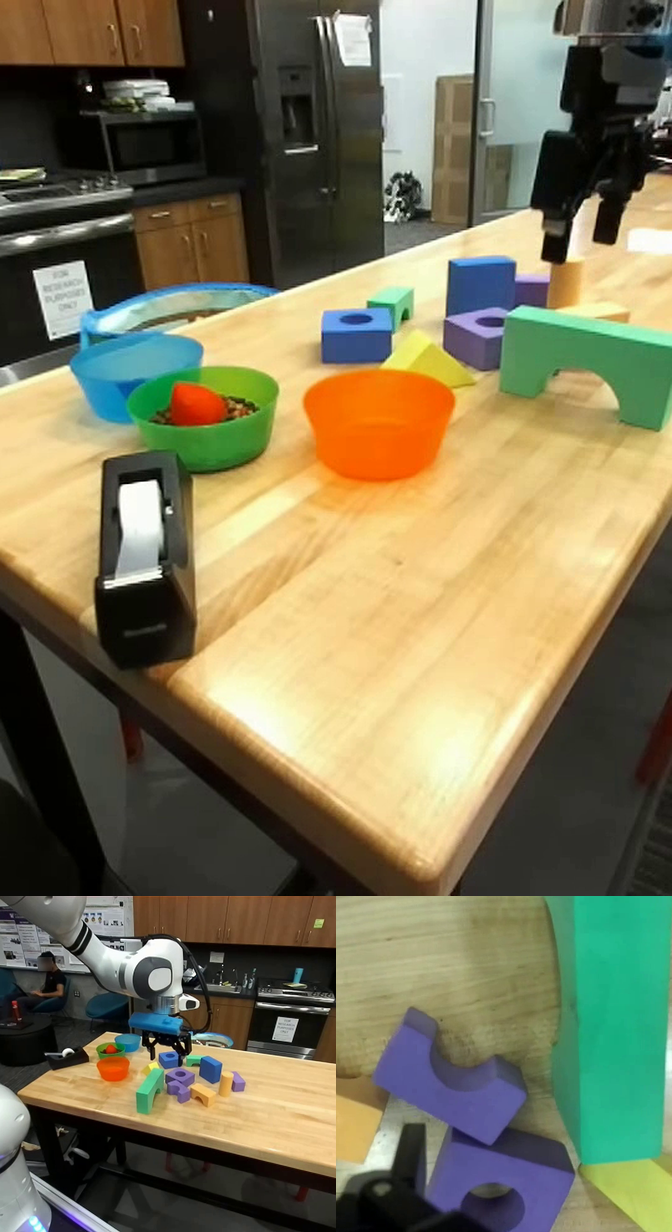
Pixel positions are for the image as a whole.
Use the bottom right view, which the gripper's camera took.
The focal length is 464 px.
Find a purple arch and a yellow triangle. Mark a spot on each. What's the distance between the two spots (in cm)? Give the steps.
Purple arch: at (455, 1084), depth ≈ 25.2 cm
Yellow triangle: at (648, 1204), depth ≈ 27.6 cm
Gap in the image plane ≈ 13.5 cm
Depth gap = 27.6 − 25.2 = 2.4 cm
Straight-line distance = √(gap in the image plane² + depth gap²) = √(13.5² + 2.4²) = 13.7 cm
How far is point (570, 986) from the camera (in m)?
0.194
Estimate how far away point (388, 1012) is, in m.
0.266
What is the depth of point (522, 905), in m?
0.242
